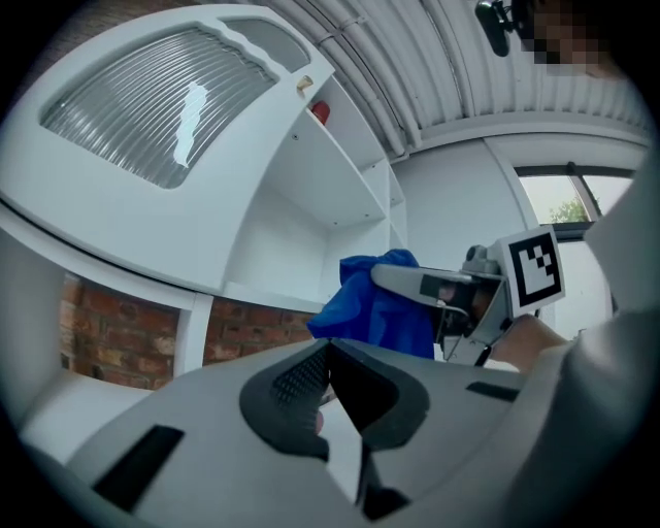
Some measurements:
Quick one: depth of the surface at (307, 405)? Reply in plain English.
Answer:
About 7.5 cm from the camera.
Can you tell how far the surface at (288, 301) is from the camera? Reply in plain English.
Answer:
Roughly 17.9 cm from the viewpoint.
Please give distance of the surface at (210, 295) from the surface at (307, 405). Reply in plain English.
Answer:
I'd say 11.3 cm.
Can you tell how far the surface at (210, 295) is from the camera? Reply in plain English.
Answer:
Roughly 11.3 cm.
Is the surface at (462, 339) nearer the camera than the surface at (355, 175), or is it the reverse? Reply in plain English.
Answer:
The surface at (462, 339) is closer.
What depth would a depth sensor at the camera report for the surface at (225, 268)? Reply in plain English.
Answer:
Maybe 11.0 cm.
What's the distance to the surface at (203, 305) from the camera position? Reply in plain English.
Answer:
10.8 cm.
